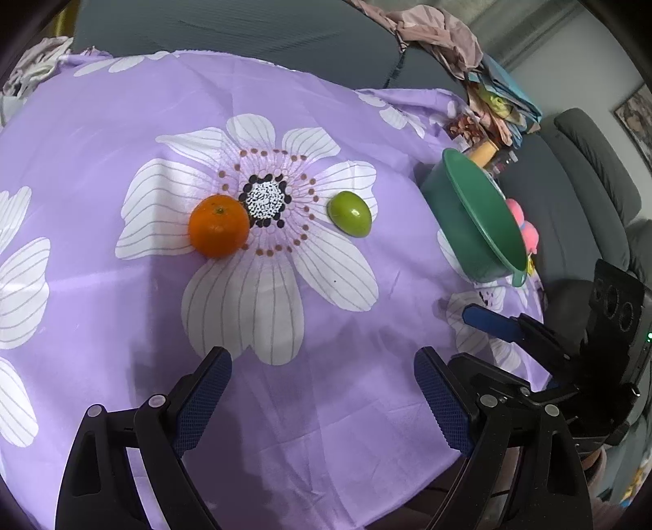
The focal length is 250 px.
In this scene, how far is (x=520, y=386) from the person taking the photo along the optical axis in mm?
94

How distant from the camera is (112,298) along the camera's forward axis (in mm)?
100

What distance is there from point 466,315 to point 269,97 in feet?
1.13

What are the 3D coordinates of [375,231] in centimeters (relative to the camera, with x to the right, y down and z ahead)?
(5.1, -4.8, 24.6)

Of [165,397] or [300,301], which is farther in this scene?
[300,301]

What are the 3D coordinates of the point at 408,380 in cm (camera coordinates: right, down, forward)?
(6.8, 8.2, 18.3)

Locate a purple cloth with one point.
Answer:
[122,122]

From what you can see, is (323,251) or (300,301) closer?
(300,301)

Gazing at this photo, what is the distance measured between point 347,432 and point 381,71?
2.241 ft

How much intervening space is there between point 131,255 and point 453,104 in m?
0.77

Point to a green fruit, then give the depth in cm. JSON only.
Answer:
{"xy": [351, 213], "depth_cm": 21.3}

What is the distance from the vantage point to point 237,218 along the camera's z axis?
0.15 m

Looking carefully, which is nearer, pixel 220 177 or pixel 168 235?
pixel 168 235

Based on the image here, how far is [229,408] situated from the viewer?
0.12 m

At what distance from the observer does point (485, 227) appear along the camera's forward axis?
0.37 m

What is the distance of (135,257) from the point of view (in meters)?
0.11

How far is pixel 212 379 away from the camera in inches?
3.53

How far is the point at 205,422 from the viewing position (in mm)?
78

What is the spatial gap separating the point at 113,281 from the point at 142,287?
0.073 ft
